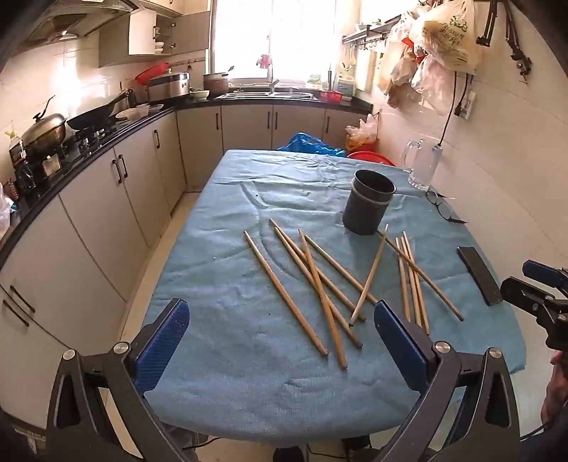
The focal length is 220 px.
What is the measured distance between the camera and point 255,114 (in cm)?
134.1

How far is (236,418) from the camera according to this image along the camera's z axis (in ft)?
0.530

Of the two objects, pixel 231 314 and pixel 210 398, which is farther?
pixel 231 314

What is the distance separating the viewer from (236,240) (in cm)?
35.8

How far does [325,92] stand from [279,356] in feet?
5.500

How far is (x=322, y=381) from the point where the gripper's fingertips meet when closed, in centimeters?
14.9

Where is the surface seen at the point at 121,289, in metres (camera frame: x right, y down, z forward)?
(-0.813, 0.263, 0.865)

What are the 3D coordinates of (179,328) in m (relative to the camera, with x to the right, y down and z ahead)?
(-0.053, 0.047, 0.096)

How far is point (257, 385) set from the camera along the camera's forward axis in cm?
19.4

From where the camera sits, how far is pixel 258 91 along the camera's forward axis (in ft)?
5.260

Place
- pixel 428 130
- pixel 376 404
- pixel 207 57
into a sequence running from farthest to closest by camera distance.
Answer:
pixel 207 57 > pixel 428 130 > pixel 376 404

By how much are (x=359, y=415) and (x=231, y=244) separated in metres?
0.306

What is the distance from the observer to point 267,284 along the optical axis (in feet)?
0.983

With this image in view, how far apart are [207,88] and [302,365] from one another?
194.2 centimetres

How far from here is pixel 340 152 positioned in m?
0.845

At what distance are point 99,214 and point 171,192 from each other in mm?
801

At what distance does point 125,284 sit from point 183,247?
89.5 cm

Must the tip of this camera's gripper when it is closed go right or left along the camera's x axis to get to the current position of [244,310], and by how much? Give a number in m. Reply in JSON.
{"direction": "left", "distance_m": 0.048}

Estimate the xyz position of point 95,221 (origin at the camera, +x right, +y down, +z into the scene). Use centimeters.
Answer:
(-78.5, -6.4, 66.6)

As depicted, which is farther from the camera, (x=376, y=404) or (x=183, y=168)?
(x=183, y=168)

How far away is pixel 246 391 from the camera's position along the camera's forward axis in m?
0.188

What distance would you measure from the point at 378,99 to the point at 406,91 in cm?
40.6

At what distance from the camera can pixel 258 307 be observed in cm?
27.0

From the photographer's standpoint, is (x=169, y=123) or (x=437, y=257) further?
(x=169, y=123)

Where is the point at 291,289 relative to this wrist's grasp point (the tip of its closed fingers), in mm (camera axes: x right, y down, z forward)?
(13, 38, 166)

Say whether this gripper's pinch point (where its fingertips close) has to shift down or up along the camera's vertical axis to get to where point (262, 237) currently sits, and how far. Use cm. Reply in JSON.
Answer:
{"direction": "up", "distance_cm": 3.4}

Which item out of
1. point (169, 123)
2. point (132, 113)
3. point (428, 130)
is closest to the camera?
point (428, 130)
